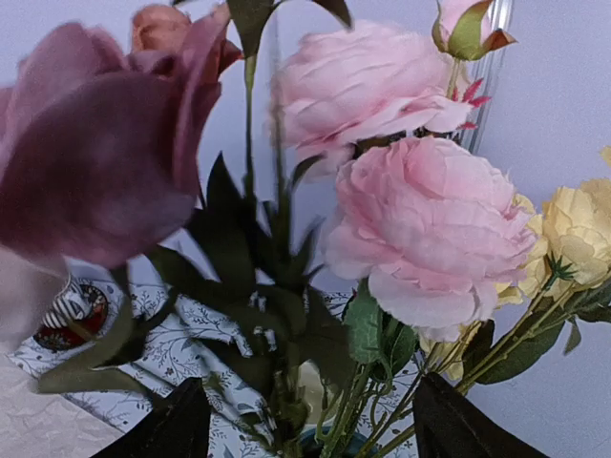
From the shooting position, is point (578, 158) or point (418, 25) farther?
point (418, 25)

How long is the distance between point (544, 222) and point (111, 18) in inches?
20.00

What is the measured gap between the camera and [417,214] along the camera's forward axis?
0.279 ft

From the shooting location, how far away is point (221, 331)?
0.506m

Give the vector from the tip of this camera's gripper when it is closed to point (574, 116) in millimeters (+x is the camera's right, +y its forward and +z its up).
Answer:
(291, 165, 173)

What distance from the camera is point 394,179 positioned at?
8.7cm

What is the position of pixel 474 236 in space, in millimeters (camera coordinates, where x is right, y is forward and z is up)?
(46, 82, -3)

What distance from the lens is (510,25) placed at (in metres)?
0.339

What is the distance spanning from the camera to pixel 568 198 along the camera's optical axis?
12.0cm

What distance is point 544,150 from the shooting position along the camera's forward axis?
12.25 inches

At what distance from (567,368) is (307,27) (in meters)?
0.512

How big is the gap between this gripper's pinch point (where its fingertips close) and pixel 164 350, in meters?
0.451

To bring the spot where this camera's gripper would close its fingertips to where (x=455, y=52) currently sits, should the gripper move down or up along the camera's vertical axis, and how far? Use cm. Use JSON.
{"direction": "up", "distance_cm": 12.3}

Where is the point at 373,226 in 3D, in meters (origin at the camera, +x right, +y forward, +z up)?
(0.019, 0.091, 0.000)

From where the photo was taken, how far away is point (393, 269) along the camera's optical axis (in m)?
0.088

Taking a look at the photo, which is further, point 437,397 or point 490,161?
point 490,161

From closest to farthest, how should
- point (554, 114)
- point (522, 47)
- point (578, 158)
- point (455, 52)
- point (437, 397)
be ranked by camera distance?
point (437, 397) < point (455, 52) < point (578, 158) < point (554, 114) < point (522, 47)

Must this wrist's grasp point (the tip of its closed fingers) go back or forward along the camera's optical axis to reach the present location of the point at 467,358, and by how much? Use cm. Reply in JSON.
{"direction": "forward", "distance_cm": 5.3}

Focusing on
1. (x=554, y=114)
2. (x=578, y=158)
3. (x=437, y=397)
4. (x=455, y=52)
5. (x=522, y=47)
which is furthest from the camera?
(x=522, y=47)

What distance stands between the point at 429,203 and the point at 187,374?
0.462m

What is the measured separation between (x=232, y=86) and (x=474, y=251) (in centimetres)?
40.1

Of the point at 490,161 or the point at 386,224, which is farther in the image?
the point at 490,161

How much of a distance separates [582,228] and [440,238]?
0.103 meters

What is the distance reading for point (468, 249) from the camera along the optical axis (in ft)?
0.270

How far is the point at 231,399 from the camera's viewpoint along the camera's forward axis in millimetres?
406

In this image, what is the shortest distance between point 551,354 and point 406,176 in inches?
14.01

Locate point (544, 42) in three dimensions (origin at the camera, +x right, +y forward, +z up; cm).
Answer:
(29.5, 28.3, 22.9)
